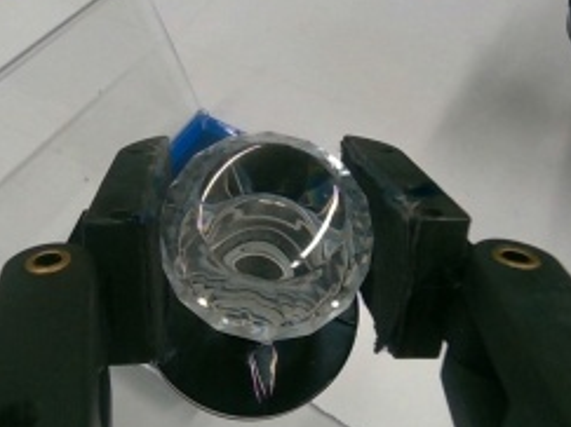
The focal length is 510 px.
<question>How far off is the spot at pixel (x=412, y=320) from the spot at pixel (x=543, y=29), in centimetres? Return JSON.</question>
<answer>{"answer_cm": 36.9}</answer>
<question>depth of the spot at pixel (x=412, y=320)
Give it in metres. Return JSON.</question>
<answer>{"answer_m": 0.087}</answer>
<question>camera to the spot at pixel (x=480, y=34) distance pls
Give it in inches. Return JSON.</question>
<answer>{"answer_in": 14.8}</answer>
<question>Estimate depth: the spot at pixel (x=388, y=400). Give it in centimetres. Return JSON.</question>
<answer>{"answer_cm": 22.4}</answer>
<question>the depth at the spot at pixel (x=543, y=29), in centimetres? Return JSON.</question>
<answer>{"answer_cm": 38.4}</answer>
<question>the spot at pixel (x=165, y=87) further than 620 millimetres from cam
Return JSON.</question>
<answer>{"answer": false}</answer>
